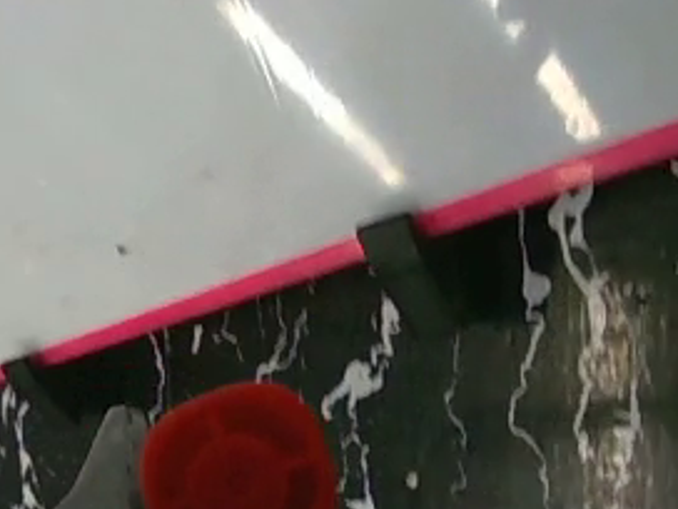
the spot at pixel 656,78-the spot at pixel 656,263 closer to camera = the spot at pixel 656,78
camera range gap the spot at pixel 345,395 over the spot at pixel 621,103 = 8cm
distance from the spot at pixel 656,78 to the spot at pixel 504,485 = 10cm
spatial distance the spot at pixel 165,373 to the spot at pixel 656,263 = 16cm
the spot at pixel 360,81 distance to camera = 21cm
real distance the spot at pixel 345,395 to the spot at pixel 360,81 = 10cm
